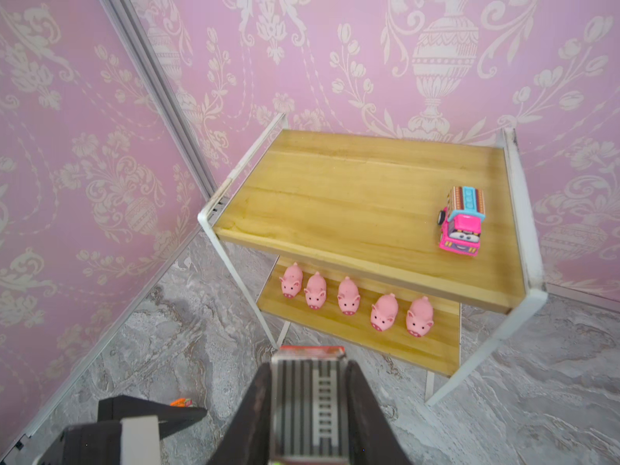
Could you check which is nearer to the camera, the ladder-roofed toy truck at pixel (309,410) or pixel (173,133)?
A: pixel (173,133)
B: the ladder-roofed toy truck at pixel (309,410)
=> B
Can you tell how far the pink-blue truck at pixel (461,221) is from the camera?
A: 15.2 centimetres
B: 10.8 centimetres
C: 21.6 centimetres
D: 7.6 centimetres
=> C
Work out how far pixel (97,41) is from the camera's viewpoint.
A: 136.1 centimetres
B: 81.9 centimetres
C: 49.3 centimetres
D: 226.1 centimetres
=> C
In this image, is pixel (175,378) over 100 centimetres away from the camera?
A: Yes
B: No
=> B
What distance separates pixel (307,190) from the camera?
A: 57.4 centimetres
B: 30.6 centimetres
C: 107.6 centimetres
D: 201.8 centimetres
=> B
